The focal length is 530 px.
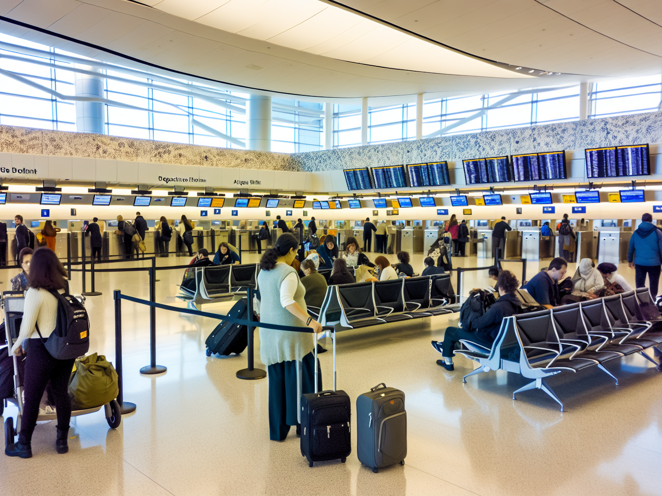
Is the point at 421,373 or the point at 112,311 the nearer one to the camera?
the point at 421,373

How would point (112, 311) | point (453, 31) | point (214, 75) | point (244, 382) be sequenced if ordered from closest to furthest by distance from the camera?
point (244, 382), point (112, 311), point (453, 31), point (214, 75)

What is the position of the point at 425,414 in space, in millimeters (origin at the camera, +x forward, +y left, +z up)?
(4229, -737, -1310)

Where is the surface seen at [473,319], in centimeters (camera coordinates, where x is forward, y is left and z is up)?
(511, -134, -68)

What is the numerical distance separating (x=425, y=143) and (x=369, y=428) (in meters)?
16.7

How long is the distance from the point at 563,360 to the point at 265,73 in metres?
16.3

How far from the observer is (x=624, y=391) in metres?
4.91

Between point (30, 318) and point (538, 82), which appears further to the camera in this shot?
point (538, 82)

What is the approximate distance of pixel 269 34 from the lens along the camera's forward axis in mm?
14786

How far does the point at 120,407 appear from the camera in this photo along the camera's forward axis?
4031mm

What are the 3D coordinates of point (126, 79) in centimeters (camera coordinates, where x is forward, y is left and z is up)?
(2550, 992, 820)

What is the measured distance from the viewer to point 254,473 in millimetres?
3177

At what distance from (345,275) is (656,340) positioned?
11.6 feet

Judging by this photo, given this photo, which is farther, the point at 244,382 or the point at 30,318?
the point at 244,382

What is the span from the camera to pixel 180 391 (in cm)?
468

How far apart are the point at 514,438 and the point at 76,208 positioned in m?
17.8

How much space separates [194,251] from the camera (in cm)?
2145

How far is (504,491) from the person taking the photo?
302cm

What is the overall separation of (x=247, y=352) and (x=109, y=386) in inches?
93.2

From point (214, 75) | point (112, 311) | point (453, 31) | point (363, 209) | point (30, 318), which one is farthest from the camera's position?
point (363, 209)

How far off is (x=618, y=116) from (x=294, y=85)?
1127cm

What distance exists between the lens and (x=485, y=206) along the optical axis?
773 inches

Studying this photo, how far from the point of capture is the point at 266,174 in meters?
22.1
